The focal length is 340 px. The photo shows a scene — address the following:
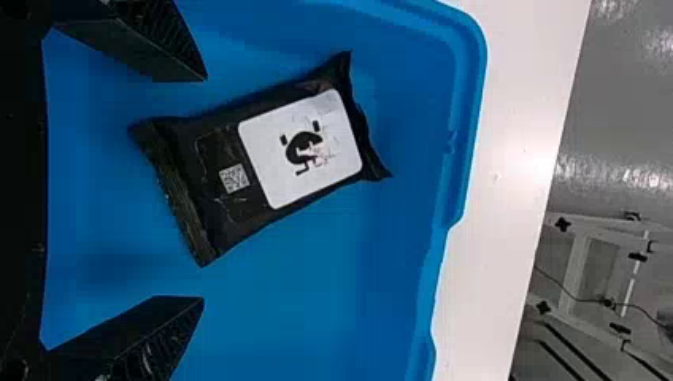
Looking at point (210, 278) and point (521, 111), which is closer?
point (210, 278)

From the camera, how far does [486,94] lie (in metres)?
0.299

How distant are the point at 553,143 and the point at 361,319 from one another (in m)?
0.258

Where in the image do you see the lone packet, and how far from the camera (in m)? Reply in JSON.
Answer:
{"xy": [307, 150], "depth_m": 0.212}

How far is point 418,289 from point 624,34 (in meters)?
1.957

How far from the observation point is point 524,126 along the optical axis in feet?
1.059

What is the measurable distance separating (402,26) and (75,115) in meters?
0.185

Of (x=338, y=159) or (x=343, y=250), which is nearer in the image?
(x=338, y=159)

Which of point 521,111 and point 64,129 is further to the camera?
point 521,111

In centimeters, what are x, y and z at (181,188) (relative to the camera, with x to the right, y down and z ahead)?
(-9.1, -0.1, 20.1)

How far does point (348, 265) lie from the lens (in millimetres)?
272

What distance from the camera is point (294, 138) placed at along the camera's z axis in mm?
208

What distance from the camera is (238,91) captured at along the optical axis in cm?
21.8

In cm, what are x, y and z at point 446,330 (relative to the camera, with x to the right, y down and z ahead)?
(10.6, 13.8, 33.1)

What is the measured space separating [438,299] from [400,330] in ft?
0.329

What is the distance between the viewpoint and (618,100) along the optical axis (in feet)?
5.223

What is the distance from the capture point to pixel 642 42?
62.29 inches

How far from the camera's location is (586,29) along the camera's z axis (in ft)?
4.732
